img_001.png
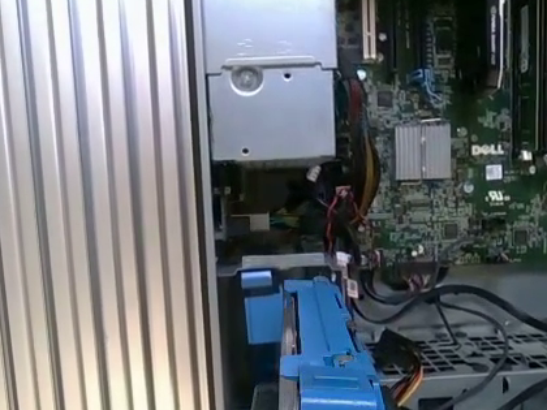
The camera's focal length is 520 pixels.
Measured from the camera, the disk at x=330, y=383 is 0.115 meters away.
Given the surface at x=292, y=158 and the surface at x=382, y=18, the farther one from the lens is the surface at x=382, y=18.
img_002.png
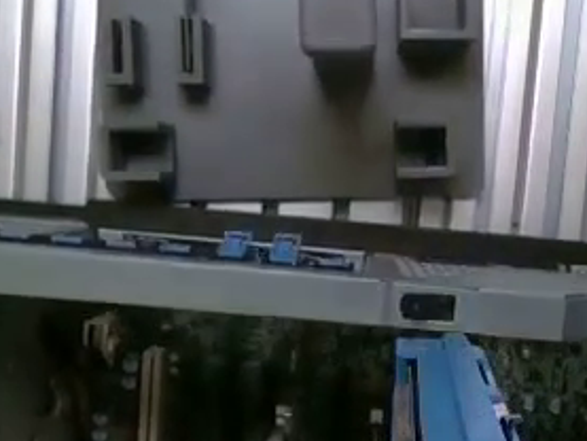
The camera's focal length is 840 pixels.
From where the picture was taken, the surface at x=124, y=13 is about 0.468 meters away.
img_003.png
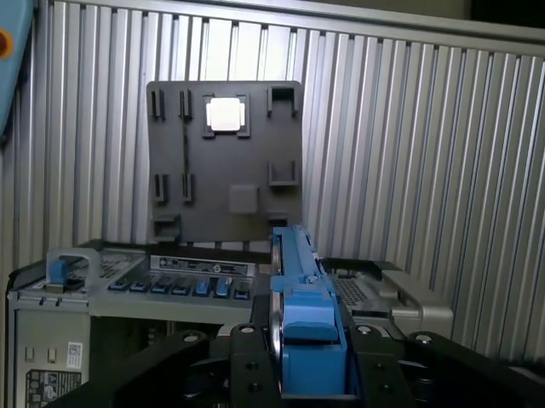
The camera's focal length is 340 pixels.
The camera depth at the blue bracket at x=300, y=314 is 0.115 meters.
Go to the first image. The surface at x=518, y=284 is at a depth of 0.420 meters.
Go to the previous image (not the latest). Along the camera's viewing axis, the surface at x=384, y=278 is 0.303 meters out.
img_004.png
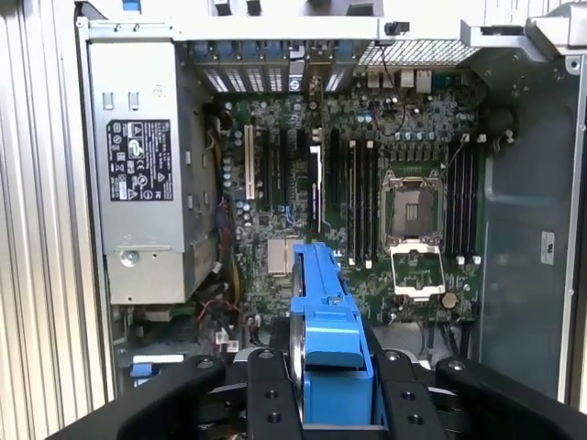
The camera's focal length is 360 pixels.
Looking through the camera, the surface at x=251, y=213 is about 0.437 meters away.
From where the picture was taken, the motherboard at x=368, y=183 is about 0.432 meters away.
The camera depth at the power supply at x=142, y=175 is 0.286 meters.
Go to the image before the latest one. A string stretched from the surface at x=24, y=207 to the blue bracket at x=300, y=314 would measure 0.491 meters.
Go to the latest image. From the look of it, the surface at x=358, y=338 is 0.111 meters from the camera.
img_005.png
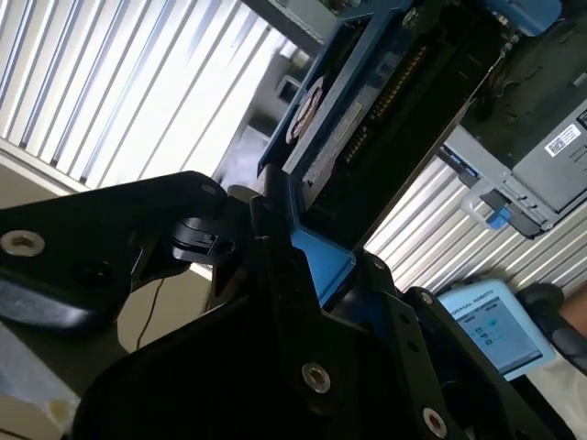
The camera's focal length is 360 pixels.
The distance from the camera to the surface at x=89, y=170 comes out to 0.482 meters.
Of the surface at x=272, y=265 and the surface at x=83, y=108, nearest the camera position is the surface at x=272, y=265.
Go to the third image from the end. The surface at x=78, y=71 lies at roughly 0.443 meters from the camera.
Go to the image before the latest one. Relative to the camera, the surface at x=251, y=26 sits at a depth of 0.272 meters.
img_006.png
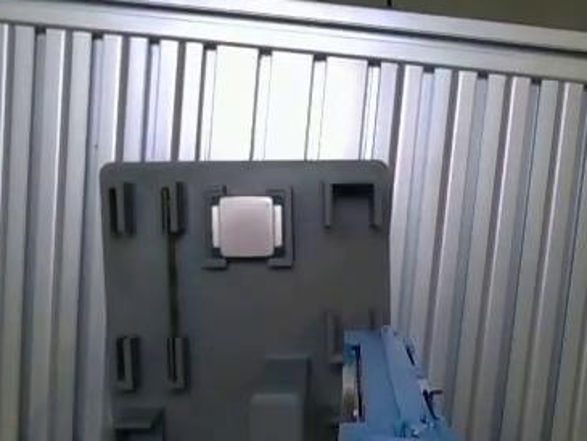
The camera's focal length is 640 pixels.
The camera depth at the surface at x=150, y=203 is 0.461 meters.
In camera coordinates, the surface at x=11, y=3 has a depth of 0.478 meters.
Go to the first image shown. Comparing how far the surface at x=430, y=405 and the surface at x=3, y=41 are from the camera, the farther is the surface at x=3, y=41.
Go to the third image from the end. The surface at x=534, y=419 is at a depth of 0.087 meters.
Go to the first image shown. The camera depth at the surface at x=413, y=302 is 0.408 meters.
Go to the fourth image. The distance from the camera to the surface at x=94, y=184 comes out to 0.283 meters.
